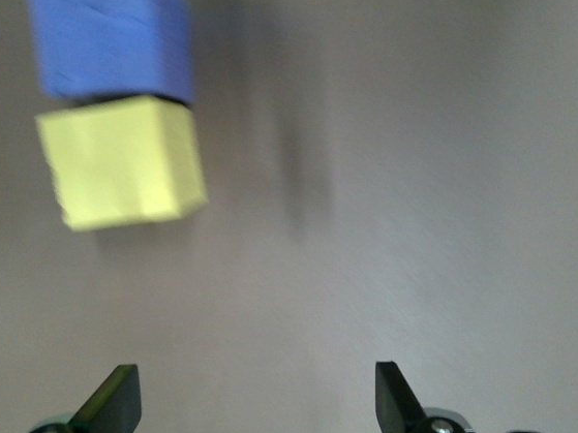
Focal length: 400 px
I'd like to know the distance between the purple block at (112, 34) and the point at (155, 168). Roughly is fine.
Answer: ~7 cm.
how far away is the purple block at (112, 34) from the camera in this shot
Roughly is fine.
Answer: ~19 cm.
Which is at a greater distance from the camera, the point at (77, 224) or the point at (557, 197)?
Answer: The point at (557, 197).
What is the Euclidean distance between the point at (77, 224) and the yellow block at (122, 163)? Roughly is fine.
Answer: ~4 cm.
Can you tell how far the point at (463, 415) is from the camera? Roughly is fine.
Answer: ~28 cm.
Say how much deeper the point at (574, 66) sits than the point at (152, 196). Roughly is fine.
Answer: ~4 cm.
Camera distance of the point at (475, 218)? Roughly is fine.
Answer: ~26 cm.
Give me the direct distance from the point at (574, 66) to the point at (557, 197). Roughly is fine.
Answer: ~8 cm.
